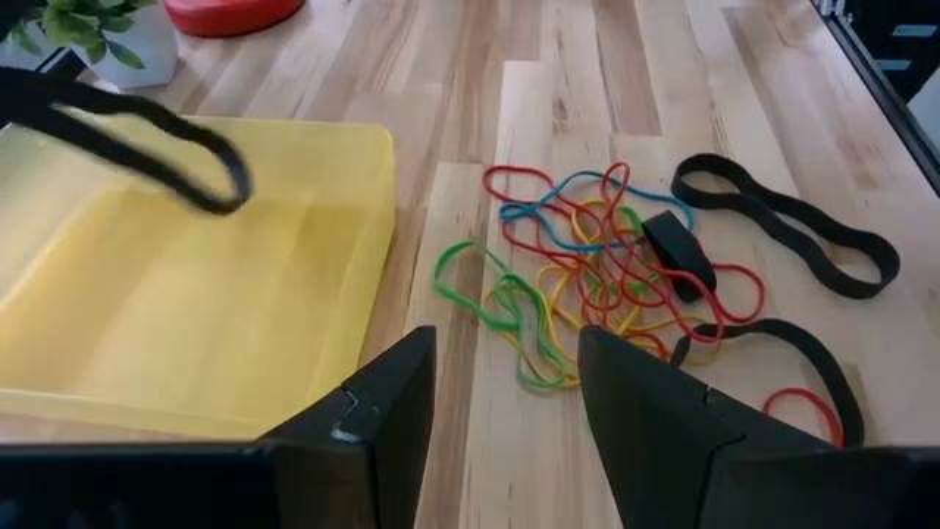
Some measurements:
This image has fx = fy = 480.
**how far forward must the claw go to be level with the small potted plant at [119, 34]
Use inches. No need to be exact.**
12 inches more.

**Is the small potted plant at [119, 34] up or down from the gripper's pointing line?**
Move the gripper up.

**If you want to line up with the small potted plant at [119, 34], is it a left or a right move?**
My answer: left.

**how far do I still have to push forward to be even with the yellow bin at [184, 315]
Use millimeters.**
167 millimeters more.

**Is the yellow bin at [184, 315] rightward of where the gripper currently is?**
Nope

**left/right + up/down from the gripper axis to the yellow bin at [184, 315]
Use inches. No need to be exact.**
It's 7 inches left and 3 inches down.

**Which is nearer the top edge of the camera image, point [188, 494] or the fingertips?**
The fingertips are nearer the top of the camera image than point [188, 494].

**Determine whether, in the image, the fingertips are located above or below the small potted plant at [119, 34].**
The fingertips appear below the small potted plant at [119, 34] in the image.

